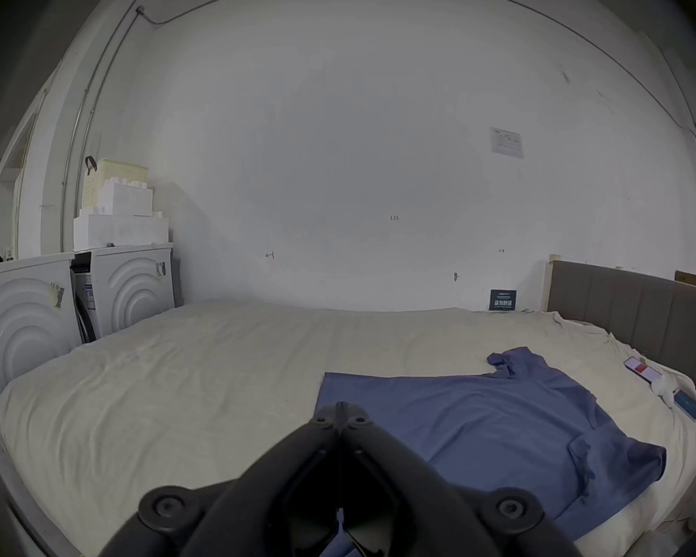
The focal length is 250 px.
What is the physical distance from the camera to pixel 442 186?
1.182m

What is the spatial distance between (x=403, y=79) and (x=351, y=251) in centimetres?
104.7

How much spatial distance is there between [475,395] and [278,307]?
96.7 centimetres

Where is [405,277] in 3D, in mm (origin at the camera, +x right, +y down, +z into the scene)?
(293, -8, 1251)

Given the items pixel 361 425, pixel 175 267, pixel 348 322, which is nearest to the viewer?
pixel 361 425

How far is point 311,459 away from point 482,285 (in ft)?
4.512

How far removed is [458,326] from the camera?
918 mm

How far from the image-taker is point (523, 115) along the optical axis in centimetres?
107.2

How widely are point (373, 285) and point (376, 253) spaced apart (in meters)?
0.164

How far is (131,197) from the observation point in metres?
0.890

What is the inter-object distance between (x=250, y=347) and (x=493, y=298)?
4.020ft

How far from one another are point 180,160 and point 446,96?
5.375 feet

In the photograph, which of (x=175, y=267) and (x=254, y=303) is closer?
(x=254, y=303)

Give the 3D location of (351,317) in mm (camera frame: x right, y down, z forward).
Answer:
(16, 167, 1069)

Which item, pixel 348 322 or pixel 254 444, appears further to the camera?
pixel 348 322

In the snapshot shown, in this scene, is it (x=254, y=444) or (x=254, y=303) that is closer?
(x=254, y=444)

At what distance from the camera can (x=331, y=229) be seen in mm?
1250

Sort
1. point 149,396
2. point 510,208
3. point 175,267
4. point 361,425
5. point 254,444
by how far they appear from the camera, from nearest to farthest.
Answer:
point 361,425
point 254,444
point 149,396
point 510,208
point 175,267

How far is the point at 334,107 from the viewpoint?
1161mm

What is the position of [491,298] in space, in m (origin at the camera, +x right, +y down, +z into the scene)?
(0.788, 0.101, 1.231)

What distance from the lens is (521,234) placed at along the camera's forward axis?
46.29 inches

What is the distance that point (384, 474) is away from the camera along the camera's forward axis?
58 mm

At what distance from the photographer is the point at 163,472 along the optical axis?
0.217 meters
